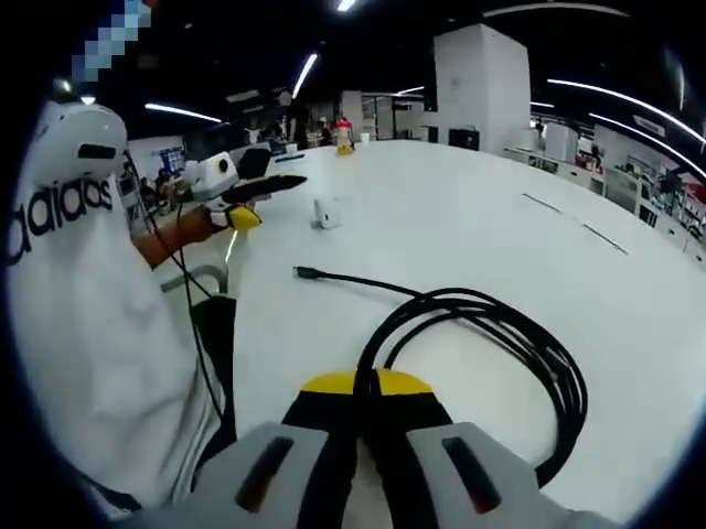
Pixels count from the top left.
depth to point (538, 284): 7.6 inches.
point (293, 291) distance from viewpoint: 8.5 inches.
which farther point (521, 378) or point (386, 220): Point (386, 220).
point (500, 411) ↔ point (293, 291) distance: 7.8 inches.
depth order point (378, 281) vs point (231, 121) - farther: Point (231, 121).
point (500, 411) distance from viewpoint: 4.1 inches.
